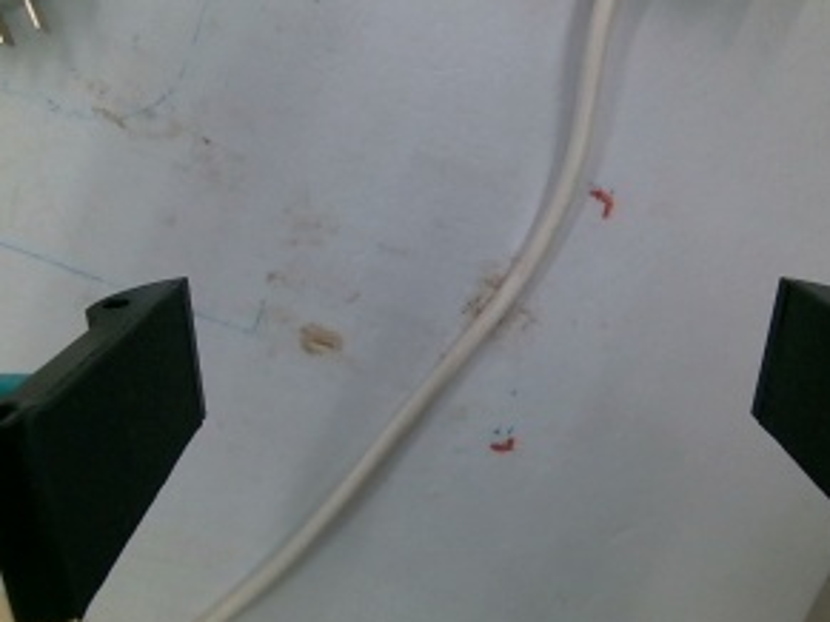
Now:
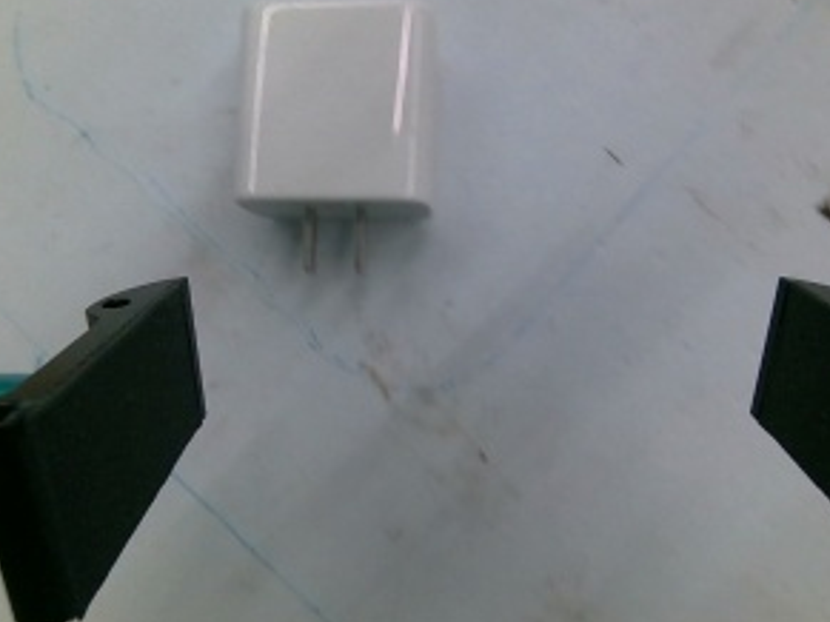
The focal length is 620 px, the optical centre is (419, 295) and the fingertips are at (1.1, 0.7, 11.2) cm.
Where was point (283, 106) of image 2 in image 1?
out of view
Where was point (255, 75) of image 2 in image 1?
out of view
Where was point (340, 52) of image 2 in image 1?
out of view
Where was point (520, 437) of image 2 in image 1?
[227, 117]
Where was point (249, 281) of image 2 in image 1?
out of view
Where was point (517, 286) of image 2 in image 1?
[178, 5]
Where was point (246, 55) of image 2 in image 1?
out of view
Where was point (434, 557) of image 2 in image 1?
[204, 223]
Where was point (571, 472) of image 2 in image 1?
[271, 126]
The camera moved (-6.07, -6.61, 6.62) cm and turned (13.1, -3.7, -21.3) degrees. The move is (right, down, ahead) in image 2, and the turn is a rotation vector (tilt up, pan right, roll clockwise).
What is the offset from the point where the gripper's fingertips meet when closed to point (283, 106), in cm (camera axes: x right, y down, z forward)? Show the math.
In image 1: out of view, so can't triangulate
Estimated depth ≈ 14.2 cm
Right of the camera = (x - centre x) · depth / focal length = (283 - 419) · 14.2 / 620 = -3.1 cm
Down from the camera = (y - centre y) · depth / focal length = (106 - 295) · 14.2 / 620 = -4.3 cm
From the fingertips = (right, down, depth) - fingertips = (-3.1, -4.3, 14.2) - (1.1, 0.7, 11.2) = (-4.2, -5.0, 3.0) cm
Would closing now pinch that exact spot? no
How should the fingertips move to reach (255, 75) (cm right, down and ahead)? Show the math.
In image 1: out of view, so can't triangulate
Estimated depth ≈ 14.3 cm
Right of the camera = (x - centre x) · depth / focal length = (255 - 419) · 14.3 / 620 = -3.8 cm
Down from the camera = (y - centre y) · depth / focal length = (75 - 295) · 14.3 / 620 = -5.1 cm
From the fingertips = (right, down, depth) - fingertips = (-3.8, -5.1, 14.3) - (1.1, 0.7, 11.2) = (-4.9, -5.8, 3.1) cm
Would closing now pinch that exact spot? no
